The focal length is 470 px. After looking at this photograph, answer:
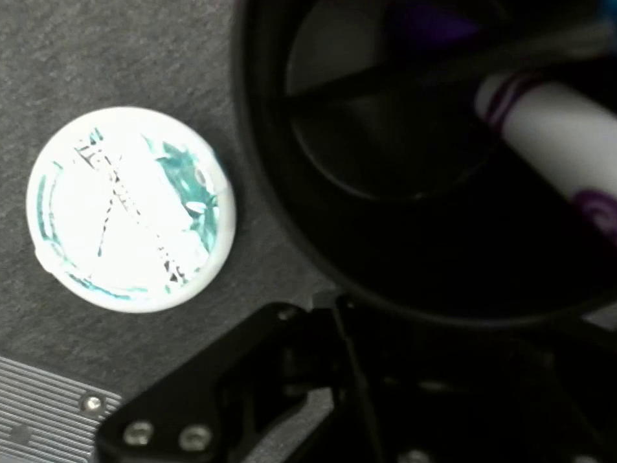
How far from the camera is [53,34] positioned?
0.603 feet

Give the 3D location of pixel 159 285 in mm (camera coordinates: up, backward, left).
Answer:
(-21, -181, 57)

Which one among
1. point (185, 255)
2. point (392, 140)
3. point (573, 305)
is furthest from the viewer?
point (185, 255)

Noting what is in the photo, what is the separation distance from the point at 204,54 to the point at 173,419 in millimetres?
146

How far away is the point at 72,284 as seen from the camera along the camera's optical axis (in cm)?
17.9

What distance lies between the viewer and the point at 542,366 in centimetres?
9.7

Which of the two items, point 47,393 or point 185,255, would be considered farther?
point 47,393

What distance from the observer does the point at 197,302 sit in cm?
20.4

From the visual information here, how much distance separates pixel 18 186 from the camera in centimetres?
19.2

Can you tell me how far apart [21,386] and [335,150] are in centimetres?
17.0

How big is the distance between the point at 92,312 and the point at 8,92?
3.73 inches

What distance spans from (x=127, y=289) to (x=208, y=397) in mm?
104

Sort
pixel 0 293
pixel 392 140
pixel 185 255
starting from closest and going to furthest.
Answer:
pixel 392 140, pixel 185 255, pixel 0 293

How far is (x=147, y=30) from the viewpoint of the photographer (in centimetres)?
18.5

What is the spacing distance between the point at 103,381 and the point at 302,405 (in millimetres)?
123

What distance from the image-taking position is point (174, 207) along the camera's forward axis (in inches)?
6.92

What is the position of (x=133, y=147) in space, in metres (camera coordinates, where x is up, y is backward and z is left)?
(0.030, -0.172, 0.064)

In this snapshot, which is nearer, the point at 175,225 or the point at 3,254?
the point at 175,225

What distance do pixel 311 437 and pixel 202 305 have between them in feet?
0.419

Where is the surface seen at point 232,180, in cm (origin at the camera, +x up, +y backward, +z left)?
(2.1, -19.3, 3.1)

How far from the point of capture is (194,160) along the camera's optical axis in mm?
173

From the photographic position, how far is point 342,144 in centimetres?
15.9

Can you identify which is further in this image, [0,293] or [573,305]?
[0,293]
